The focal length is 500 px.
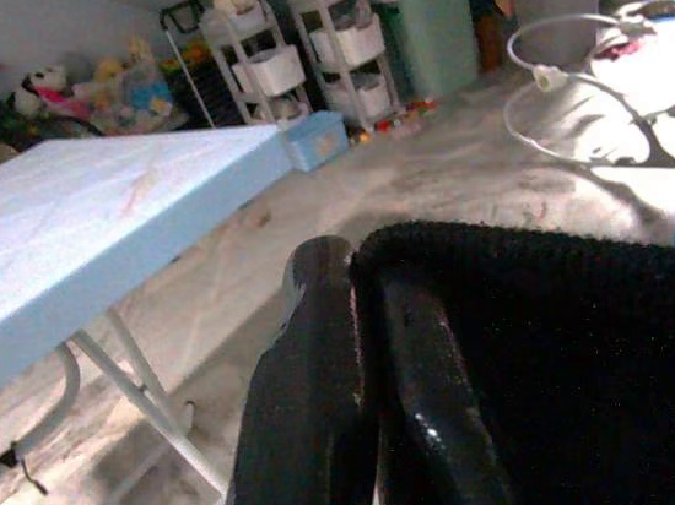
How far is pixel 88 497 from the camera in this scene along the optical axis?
114.5 centimetres

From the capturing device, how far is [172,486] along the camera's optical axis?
3.577 ft

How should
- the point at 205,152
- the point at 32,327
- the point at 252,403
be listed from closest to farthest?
the point at 252,403, the point at 32,327, the point at 205,152

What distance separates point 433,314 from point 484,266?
13mm

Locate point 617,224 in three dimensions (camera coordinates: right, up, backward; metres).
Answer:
(0.714, 0.071, -1.282)

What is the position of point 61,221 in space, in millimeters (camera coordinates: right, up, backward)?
(-279, 32, -499)

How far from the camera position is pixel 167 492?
3.554 ft

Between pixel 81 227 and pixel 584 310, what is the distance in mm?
476

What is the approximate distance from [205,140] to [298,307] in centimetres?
53.5

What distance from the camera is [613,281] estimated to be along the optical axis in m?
0.069

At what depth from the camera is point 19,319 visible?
0.351 metres

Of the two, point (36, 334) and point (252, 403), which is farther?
point (36, 334)

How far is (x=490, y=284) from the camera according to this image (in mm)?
76

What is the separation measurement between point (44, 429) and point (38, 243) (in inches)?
18.48

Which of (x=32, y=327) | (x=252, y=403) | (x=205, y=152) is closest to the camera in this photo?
(x=252, y=403)

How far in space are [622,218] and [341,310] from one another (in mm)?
1429

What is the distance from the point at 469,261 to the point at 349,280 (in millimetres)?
18

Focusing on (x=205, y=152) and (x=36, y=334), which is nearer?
(x=36, y=334)

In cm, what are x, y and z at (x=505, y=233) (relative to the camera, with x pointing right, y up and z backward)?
(2.5, 0.3, -7.5)

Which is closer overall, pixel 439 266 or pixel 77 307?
pixel 439 266

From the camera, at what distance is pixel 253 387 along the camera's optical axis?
62mm

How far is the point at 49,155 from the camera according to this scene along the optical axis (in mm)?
856

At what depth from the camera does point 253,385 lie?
0.062 meters
